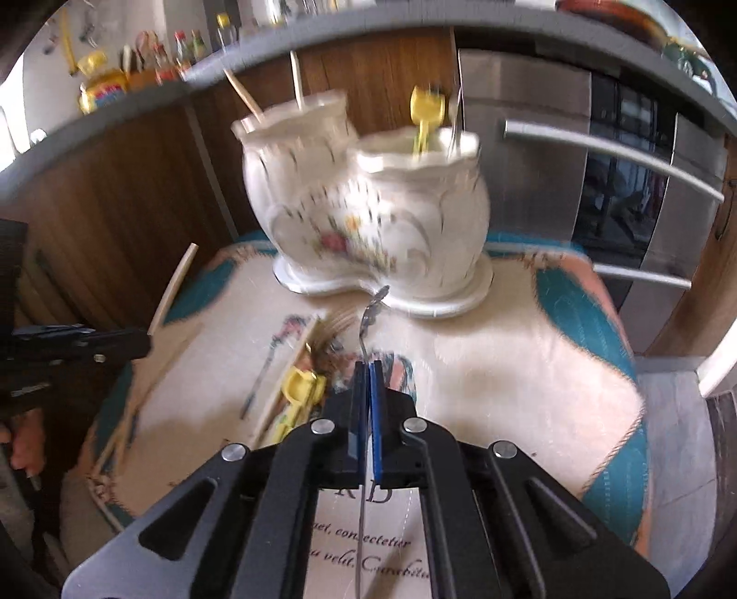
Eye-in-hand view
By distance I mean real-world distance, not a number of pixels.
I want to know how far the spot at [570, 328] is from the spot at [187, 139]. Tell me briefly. About 635 mm apart.
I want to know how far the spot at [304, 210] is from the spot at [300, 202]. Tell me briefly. About 6 mm apart.
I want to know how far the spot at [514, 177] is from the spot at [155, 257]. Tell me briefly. About 596 mm apart.
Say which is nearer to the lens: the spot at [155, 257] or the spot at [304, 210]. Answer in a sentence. The spot at [304, 210] is in front.
